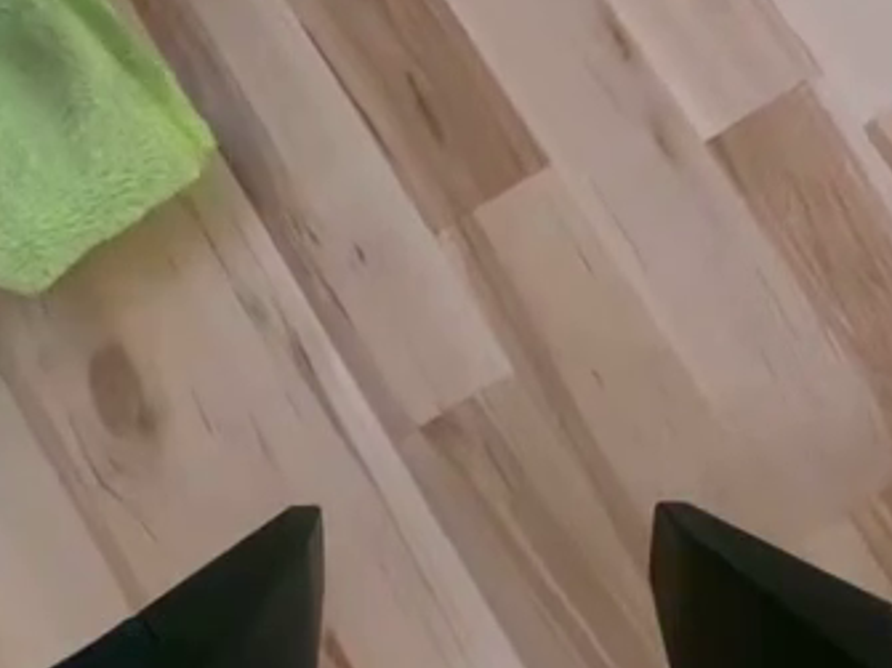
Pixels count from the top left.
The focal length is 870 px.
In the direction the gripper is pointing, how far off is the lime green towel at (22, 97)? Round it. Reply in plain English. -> For the fingertips to be even with the lime green towel at (22, 97), the arm must advance 17 centimetres.
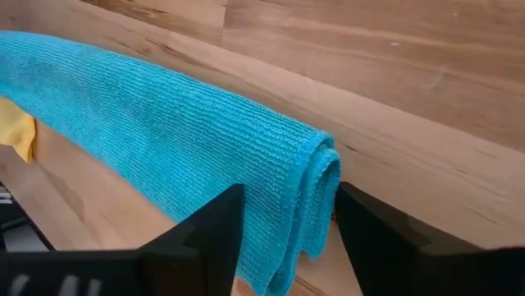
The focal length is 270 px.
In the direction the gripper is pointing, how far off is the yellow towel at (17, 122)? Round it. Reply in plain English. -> For the fingertips to be even with the yellow towel at (17, 122), the arm must advance 18 centimetres.
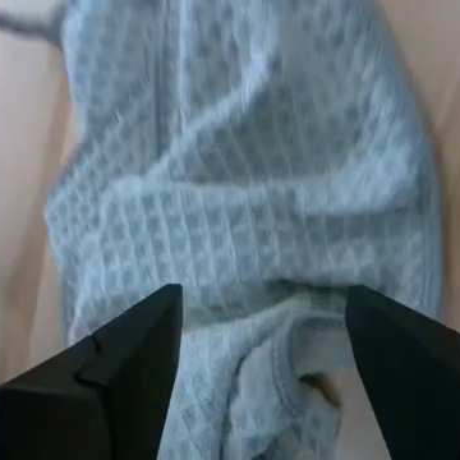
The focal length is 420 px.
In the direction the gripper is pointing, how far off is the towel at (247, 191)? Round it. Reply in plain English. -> For the fingertips to be even with the towel at (247, 191), the arm must advance 4 centimetres.
